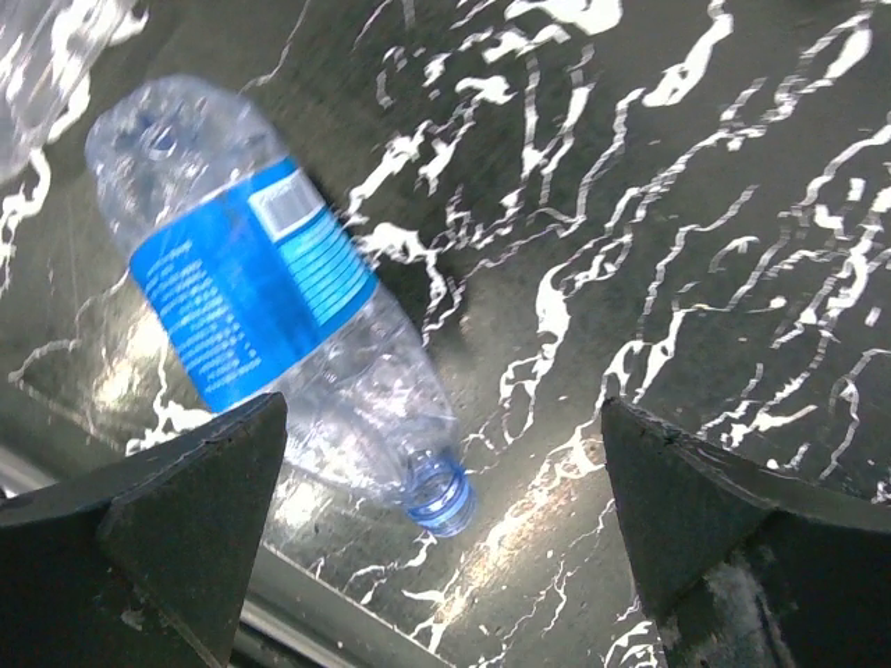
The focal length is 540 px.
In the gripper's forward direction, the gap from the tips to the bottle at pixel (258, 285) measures 4.9 centimetres.
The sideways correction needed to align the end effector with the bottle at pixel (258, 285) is 6.2 centimetres to the left.
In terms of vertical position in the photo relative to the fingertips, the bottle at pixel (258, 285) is further up.
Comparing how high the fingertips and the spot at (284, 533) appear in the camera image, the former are higher.
